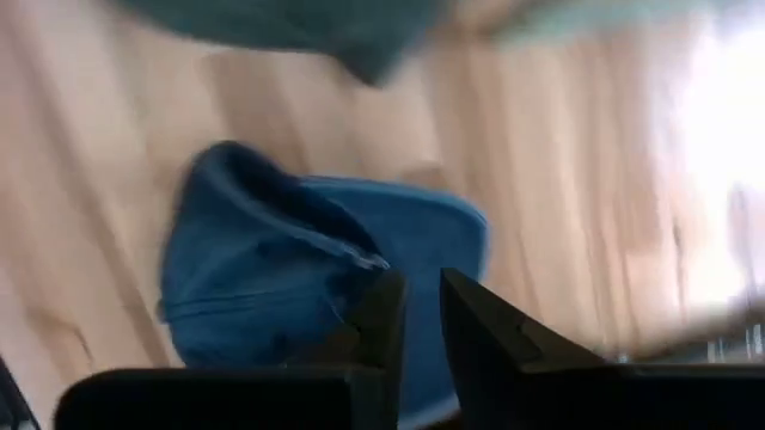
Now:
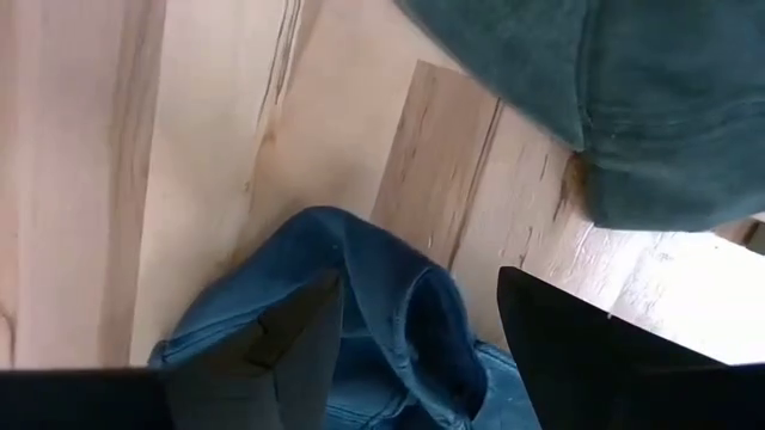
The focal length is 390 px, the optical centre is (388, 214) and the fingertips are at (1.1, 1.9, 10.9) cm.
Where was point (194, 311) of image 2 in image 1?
[167, 269]
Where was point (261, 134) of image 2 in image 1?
[145, 151]
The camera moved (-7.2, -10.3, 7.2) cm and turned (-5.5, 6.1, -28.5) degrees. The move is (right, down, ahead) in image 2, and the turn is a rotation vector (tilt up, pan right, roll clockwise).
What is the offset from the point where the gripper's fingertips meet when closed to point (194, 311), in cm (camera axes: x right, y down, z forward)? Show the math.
Same point in image 1: (167, 269)
Lens distortion: small
Without the rotation = (167, 269) rotated by (5.5, -6.1, 28.5) degrees = (119, 104)
Shift in y = 104 - 311 = -207 px
Pixels from centre = 104 - 214 = -110 px
Depth = (focal length * move down - pixels from centre * move ahead) / shift = (390 * (-10.3) - (-110) * 7.2) / (-207) = (-4017 - (-792)) / (-207) = -3225 / (-207) = 15.6 cm
Right of the camera = (x - centre x) * depth / focal length = (194 - 388) * 15.6 / 390 = -7.8 cm
Down from the camera = (y - centre y) * depth / focal length = (311 - 214) * 15.6 / 390 = 3.9 cm
Offset = (right, down, depth) - fingertips = (-7.8, 3.9, 15.6) - (1.1, 1.9, 10.9) = (-8.9, 2.0, 4.7) cm
If I closed now, would that point be between the fingertips? no
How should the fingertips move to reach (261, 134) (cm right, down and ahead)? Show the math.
Same point in image 1: (145, 151)
Lens distortion: small
Without the rotation = (145, 151) rotated by (5.5, -6.1, 28.5) degrees = (152, -25)
Shift in y = -25 - 134 = -159 px
Pixels from centre = -25 - 214 = -239 px
Depth = (focal length * move down - pixels from centre * move ahead) / shift = (390 * (-10.3) - (-239) * 7.2) / (-159) = (-4017 - (-1720.8)) / (-159) = -2296.2 / (-159) = 14.4 cm
Right of the camera = (x - centre x) * depth / focal length = (261 - 388) * 14.4 / 390 = -4.7 cm
Down from the camera = (y - centre y) * depth / focal length = (134 - 214) * 14.4 / 390 = -3.0 cm
Offset = (right, down, depth) - fingertips = (-4.7, -3.0, 14.4) - (1.1, 1.9, 10.9) = (-5.8, -4.9, 3.5) cm
If I closed now, would that point be between the fingertips? no
